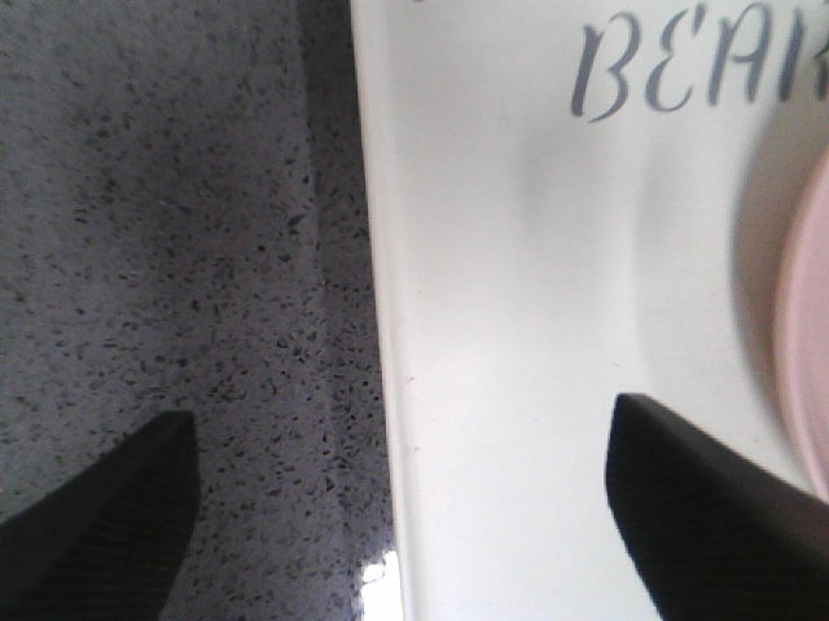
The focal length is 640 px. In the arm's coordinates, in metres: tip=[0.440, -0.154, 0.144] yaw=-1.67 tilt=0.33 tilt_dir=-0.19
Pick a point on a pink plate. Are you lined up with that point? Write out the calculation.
Pink plate: pixel (801, 317)
Spot straight below the gripper: (389, 372)
Offset right in the picture ≈ 0.109 m
Offset up in the picture ≈ 0.019 m
Picture right, in the arm's axes = (cos(yaw), sin(yaw)) = (cos(-1.67), sin(-1.67)) = (-0.099, -0.995)
Picture up, in the arm's axes = (-sin(yaw), cos(yaw)) = (0.995, -0.099)
Move = offset right * picture right + offset up * picture up = 0.109 * (-0.099, -0.995) + 0.019 * (0.995, -0.099) = (0.008, -0.110) m
New position = tip + move = (0.440, -0.154) + (0.008, -0.110) = (0.448, -0.264) m
Distance to move = sqrt(0.008^2 + (-0.110)^2) = 0.110 m
Lined up (within 0.02 m)? 0.110 >= 0.02, so no
